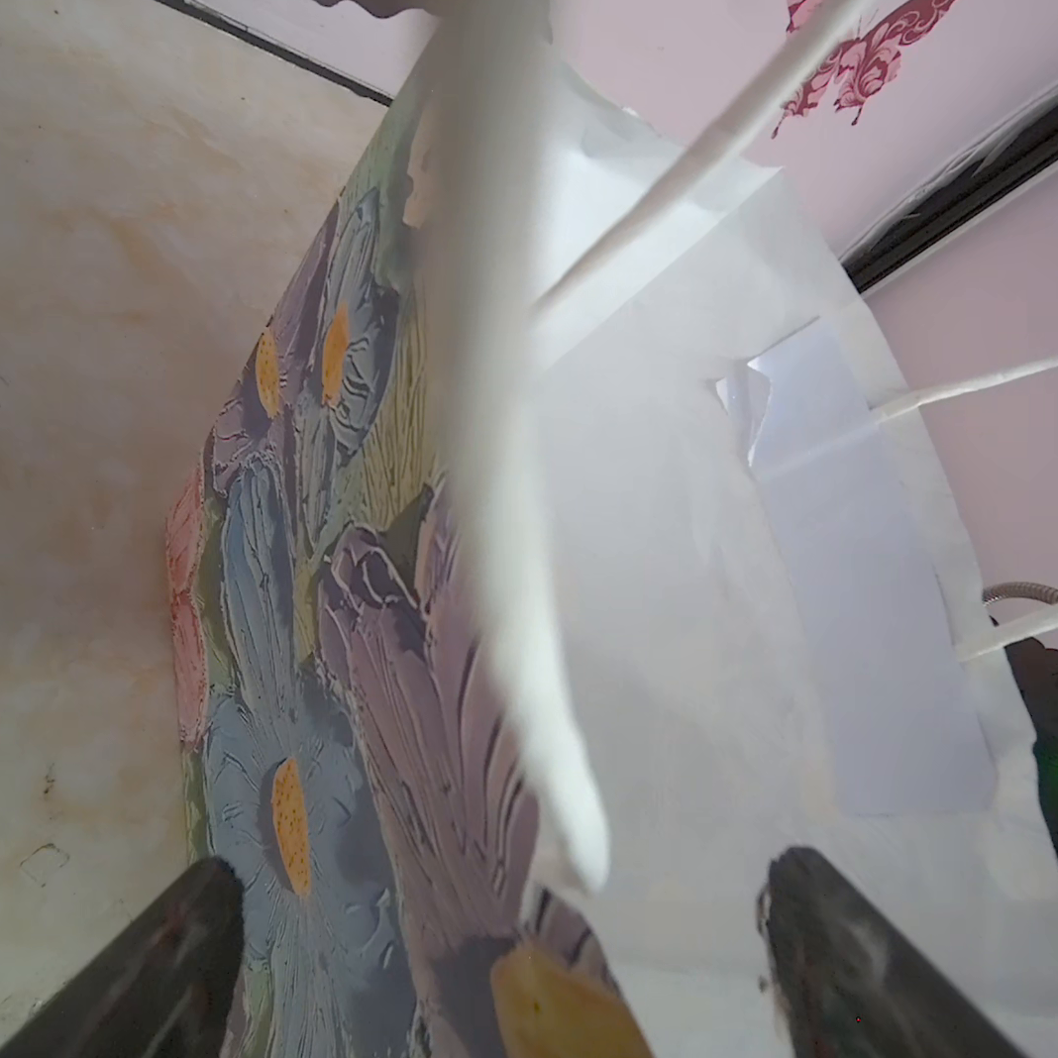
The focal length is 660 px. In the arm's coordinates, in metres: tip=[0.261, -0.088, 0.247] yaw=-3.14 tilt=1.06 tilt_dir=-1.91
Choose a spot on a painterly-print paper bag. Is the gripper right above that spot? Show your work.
Painterly-print paper bag: at (434, 1009)
Spot straight below the gripper: (436, 903)
Gap right in the image ≈ 0.001 m
Gap up in the image ≈ -0.014 m
Image right, in the arm's axes = (cos(yaw), sin(yaw)) = (cos(-3.14), sin(-3.14)) = (-1.000, -0.002)
Image up, in the arm's axes = (-sin(yaw), cos(yaw)) = (0.002, -1.000)
Move = gap right × image right + gap up × image up = 0.001 × (-1.000, -0.002) + (-0.014) × (0.002, -1.000) = (-0.001, 0.014) m
New position = tip + move = (0.261, -0.088) + (-0.001, 0.014) = (0.260, -0.074) m
Length of the move = √((-0.001)² + 0.014²) = 0.014 m
Lined up (within 0.02 m)? 0.014 < 0.02, so yes
